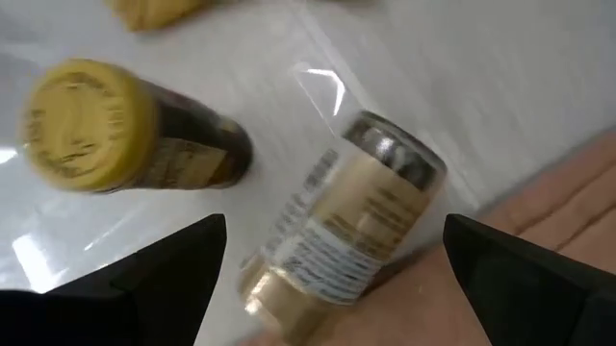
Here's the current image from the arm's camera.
> The tan-topped jar near 343,226: still ahead of the fingertips after they advance 1 centimetre in the direction they face? Write 1 for yes and 0 for no.
1
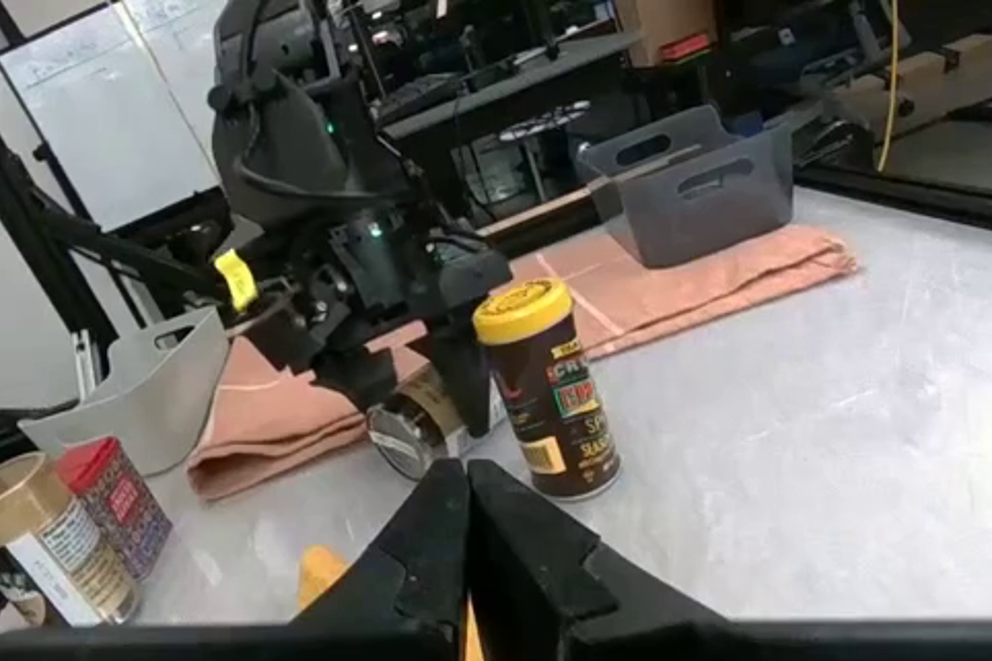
> The yellow-capped jar near 550,392: still ahead of the fingertips after they advance 10 centimetres in the direction they face? Write 1 for yes and 0 for no.
1
